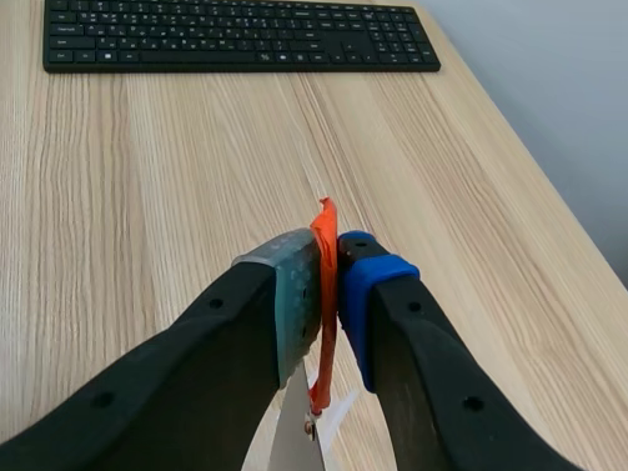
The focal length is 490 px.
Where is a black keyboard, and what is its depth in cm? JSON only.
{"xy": [96, 31], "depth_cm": 47.2}
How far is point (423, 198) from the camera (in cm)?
46.0
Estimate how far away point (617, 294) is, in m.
0.44
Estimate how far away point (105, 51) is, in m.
0.46
